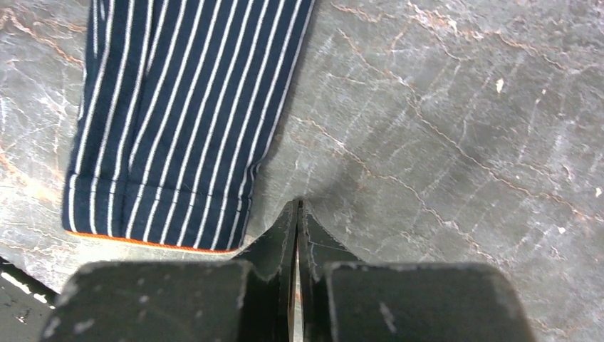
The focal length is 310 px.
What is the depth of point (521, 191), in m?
0.148
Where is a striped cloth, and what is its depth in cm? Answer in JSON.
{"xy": [191, 60], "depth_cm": 13.8}
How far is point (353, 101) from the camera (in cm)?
14.3
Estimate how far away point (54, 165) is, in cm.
15.3
